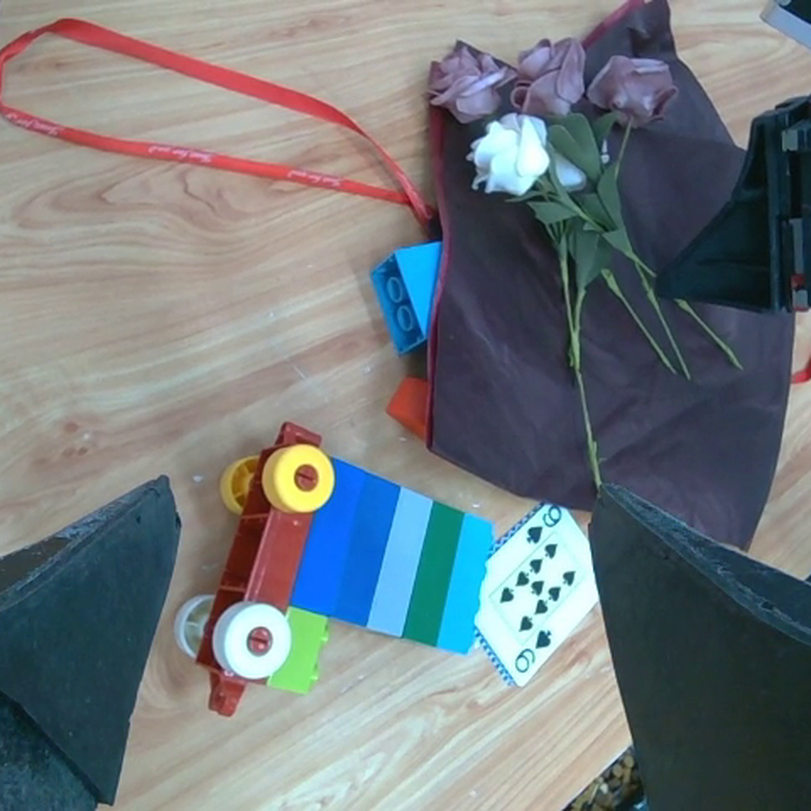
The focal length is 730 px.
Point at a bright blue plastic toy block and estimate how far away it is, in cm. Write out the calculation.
Location: (404, 277)
Opposite edges: (395, 344), (408, 247)
Span in the image = √((408 - 395)² + (344 - 247)²) = 98 px
Actual span ≈ 5.2 cm
Depth = focal length · actual span / span in the image = 730 · 5.2 / 98 = 38.7 cm
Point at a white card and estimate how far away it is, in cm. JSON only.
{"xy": [538, 587], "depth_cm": 39.8}
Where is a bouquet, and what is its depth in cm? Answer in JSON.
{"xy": [538, 156], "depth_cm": 39.5}
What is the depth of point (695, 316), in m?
0.48
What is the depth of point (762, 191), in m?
0.36
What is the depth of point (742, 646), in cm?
8.7
